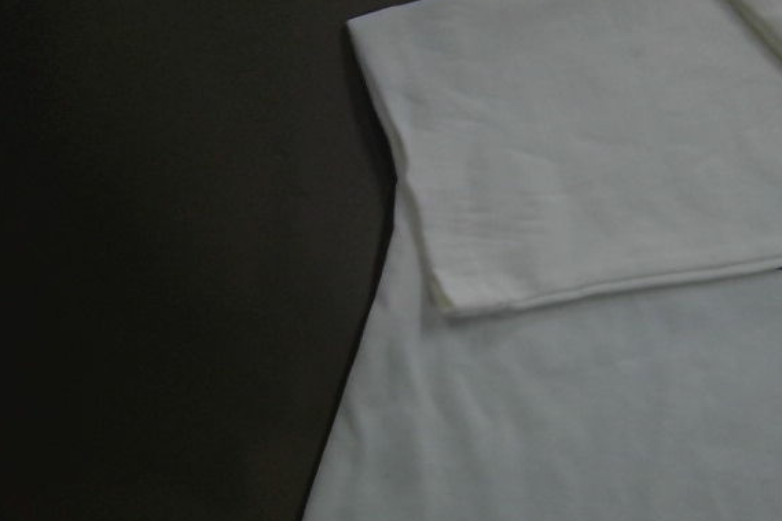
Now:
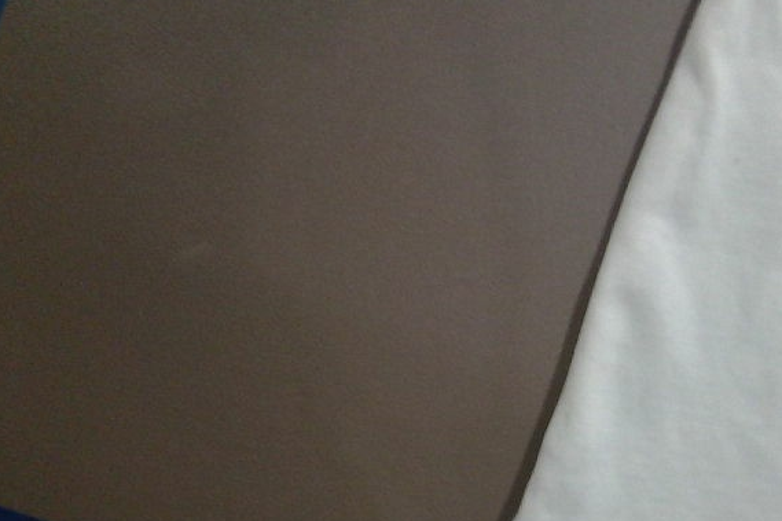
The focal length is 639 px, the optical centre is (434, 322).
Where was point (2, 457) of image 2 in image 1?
out of view
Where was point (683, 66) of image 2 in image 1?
[362, 393]
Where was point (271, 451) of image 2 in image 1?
out of view
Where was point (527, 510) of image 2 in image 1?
out of view
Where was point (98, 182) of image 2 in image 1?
out of view
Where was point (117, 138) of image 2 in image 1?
out of view
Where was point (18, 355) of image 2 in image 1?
out of view
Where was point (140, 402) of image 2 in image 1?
out of view
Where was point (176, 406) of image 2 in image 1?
out of view
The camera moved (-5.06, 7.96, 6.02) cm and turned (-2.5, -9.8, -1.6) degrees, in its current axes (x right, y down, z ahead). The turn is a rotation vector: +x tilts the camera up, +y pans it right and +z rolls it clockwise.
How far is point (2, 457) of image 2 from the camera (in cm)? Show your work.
In image 1: out of view, so can't triangulate
Depth ≈ 15.1 cm
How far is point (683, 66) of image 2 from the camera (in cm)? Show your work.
In image 1: (362, 393)
Lens distortion: small
Corrected for the turn = (362, 393) rotated by (2.5, 9.8, 1.6) degrees = (470, 364)
Parallax in y = 364 − 66 = 298 px
Pixels from centre = 364 − 322 = 42 px
Depth = (focal length × move down − pixels from centre × move ahead) / parallax = (639 × 7.96 − 42 × 6.02) / 298 = (5086.44 − 252.84) / 298 = 4833.6 / 298 = 16.2 cm
